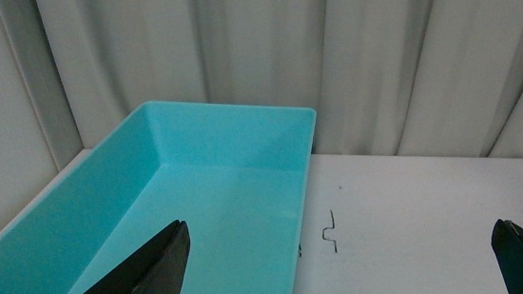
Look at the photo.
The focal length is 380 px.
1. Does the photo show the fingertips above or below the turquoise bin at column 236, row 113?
Below
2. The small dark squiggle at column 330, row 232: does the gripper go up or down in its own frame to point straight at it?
Down
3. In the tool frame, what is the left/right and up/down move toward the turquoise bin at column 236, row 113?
Left 9.5 centimetres, down 15.0 centimetres
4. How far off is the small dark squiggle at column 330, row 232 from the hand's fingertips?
36.0 centimetres
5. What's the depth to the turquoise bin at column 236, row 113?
50.7 centimetres
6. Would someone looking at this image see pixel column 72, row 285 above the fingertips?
No
